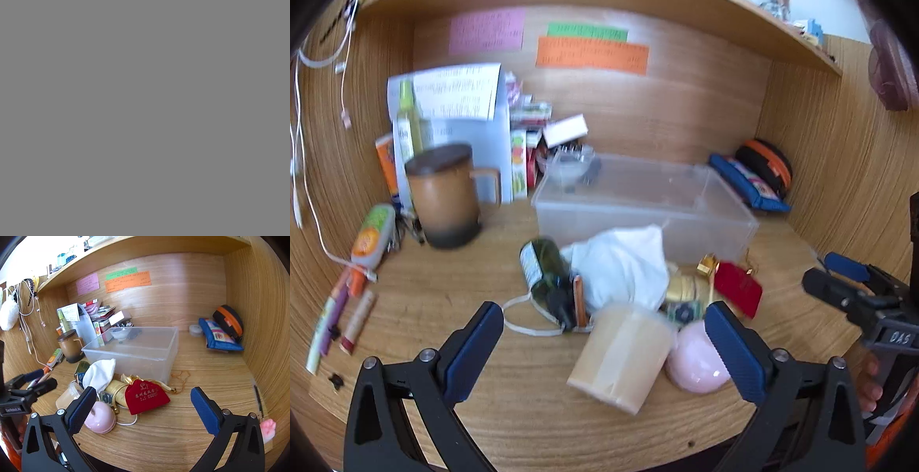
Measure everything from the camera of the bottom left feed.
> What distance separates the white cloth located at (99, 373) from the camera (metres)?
Approx. 0.245 m.
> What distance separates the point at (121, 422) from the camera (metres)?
Approx. 0.184 m.
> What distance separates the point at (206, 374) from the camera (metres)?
Approx. 0.246 m.
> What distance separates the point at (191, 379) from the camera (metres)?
Approx. 0.245 m.
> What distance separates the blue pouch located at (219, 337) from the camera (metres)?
Approx. 0.270 m.
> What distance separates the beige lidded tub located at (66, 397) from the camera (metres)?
Approx. 0.178 m.
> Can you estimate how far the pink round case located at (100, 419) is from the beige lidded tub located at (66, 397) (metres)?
Approx. 0.088 m.
